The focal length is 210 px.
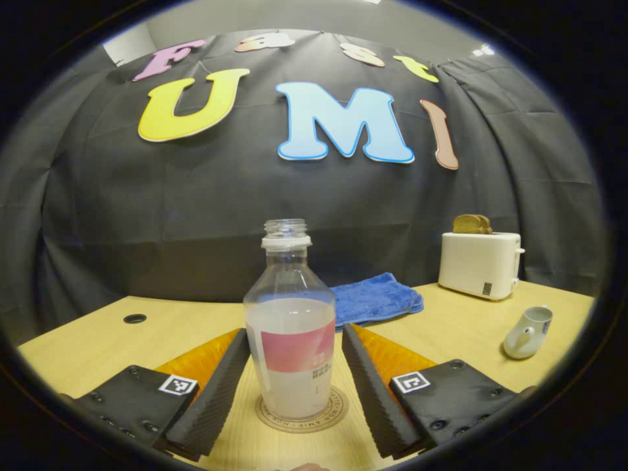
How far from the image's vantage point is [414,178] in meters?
0.553

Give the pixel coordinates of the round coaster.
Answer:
(302, 425)

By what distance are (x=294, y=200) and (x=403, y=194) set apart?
0.307 meters

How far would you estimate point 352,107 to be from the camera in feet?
1.683

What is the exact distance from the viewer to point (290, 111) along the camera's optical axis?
478 millimetres

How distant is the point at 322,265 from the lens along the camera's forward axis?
0.505m

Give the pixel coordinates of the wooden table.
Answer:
(87,346)

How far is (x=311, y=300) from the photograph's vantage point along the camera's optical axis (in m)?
0.120

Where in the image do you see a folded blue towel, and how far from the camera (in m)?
(373, 299), 0.414 m

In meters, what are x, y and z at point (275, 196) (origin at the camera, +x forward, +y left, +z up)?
(0.478, 0.090, 0.105)

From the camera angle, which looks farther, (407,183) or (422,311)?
(407,183)

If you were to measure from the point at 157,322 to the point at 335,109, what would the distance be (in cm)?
76.6

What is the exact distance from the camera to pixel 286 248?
127mm

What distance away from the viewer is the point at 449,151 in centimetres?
59.2

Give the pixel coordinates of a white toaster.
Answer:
(481, 263)

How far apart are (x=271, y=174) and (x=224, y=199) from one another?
0.131 m

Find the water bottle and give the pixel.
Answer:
(293, 327)

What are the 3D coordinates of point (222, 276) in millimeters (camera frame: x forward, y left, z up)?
(461, 219, -113)

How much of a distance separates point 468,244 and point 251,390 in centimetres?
56.5

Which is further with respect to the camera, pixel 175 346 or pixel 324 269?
pixel 324 269

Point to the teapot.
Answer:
(527, 332)

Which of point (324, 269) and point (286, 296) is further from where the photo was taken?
point (324, 269)

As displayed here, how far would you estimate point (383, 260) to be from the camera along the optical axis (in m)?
0.536
